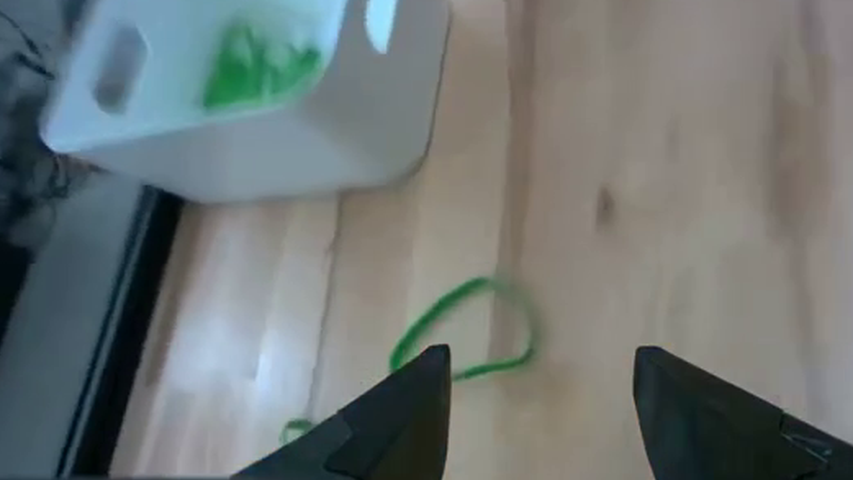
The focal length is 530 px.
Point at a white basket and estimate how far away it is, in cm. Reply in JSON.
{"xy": [339, 138], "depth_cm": 23.3}
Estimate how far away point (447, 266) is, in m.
0.246
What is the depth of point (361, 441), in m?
0.066
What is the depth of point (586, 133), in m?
0.239
